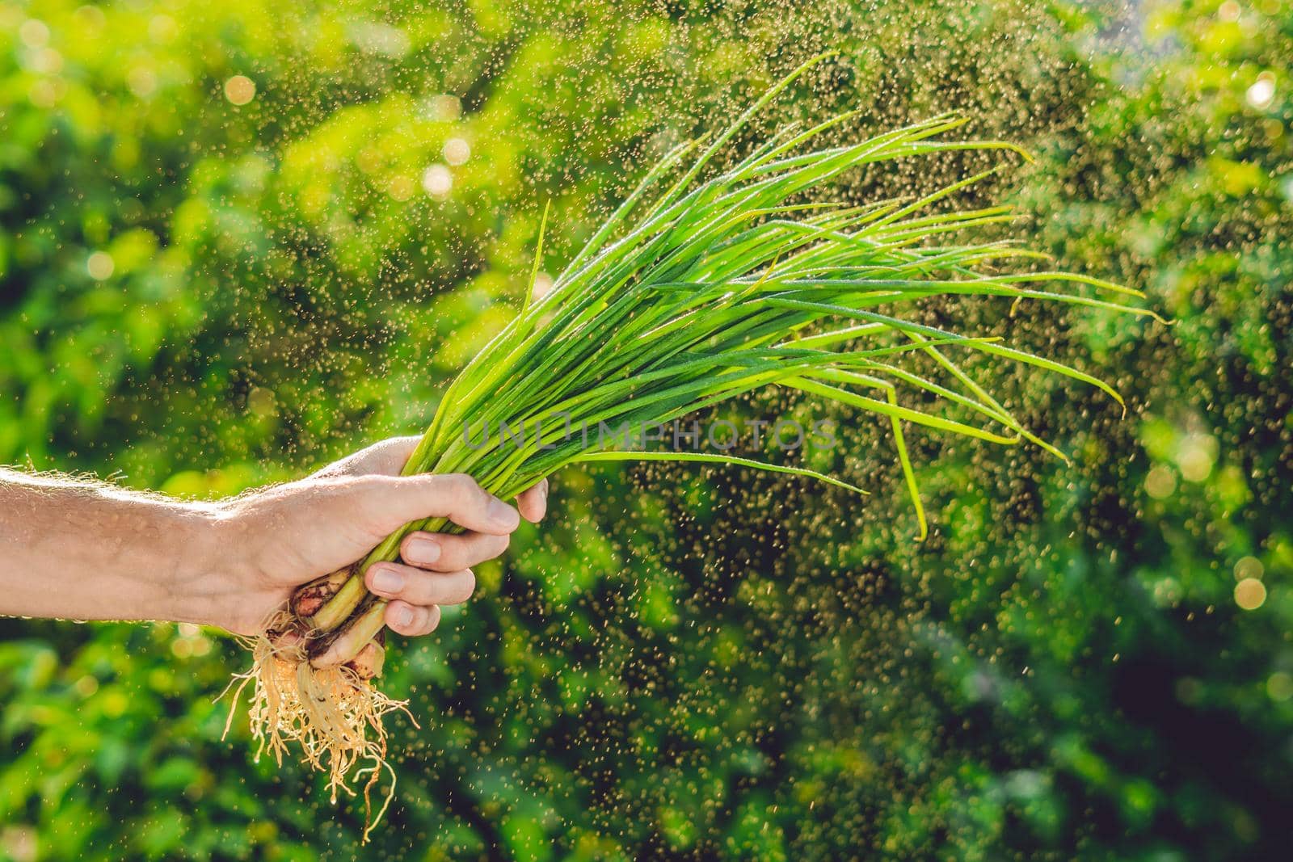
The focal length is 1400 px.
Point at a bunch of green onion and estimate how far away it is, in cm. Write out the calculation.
Location: (713, 345)
Edges: (260, 681), (1017, 151)
Apparent size = sqrt((1017 - 260)**2 + (681 - 151)**2) = 924 px
Real size ~ 34.0 cm
Depth = focal length * real size / apparent size = 1400 * 34.0 / 924 = 51.5 cm
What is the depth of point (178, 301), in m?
0.739
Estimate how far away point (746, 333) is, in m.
0.519
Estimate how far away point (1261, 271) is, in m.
0.738
